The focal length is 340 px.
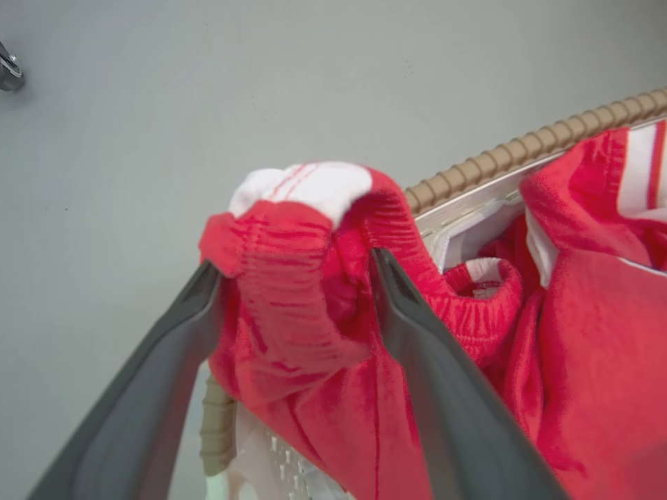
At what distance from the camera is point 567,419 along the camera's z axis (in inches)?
4.25

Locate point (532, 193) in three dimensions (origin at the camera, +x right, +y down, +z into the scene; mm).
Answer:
(79, -23, 143)

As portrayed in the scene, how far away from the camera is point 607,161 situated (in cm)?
14.0

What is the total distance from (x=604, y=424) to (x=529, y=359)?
26mm

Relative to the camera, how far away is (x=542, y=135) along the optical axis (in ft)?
0.449

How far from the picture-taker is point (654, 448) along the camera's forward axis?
0.112 metres

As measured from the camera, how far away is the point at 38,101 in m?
0.290

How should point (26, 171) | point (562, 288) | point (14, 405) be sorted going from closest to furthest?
1. point (562, 288)
2. point (14, 405)
3. point (26, 171)

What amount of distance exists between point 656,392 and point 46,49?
0.504 meters

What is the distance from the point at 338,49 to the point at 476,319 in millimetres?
283

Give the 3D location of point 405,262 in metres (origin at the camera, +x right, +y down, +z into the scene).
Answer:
(0.024, 0.004, 0.117)

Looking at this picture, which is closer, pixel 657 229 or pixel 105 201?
pixel 657 229

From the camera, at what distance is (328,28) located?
31.4 cm

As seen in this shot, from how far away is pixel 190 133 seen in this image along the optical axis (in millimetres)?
292

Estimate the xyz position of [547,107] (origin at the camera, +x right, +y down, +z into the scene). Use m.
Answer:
(0.187, -0.125, 0.310)

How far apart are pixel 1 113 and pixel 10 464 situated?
32.7cm

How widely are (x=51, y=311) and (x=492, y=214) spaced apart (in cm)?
33.9

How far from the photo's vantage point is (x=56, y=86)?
0.293 meters

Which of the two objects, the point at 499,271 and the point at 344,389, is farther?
the point at 499,271

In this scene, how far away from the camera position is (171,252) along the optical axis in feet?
0.906

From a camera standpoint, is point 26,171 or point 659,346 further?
point 26,171

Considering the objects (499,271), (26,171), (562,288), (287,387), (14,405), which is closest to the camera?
(287,387)

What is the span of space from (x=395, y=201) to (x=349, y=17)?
0.303m
